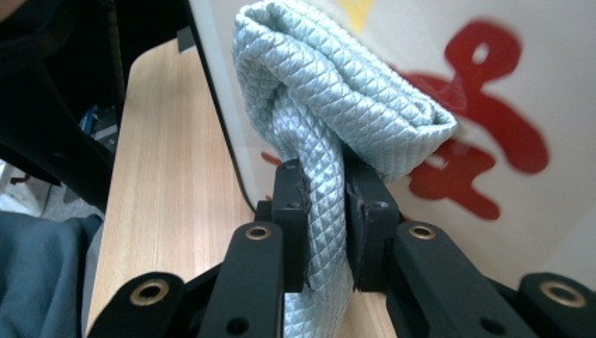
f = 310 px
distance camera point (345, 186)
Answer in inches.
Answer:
3.4 in
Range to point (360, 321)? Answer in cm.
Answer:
15.5 cm
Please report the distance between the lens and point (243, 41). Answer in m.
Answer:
0.076 m
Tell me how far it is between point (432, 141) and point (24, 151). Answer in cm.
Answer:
43.4 cm
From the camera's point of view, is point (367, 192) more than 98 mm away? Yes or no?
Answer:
no
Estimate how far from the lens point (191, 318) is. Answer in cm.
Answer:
6.1 cm
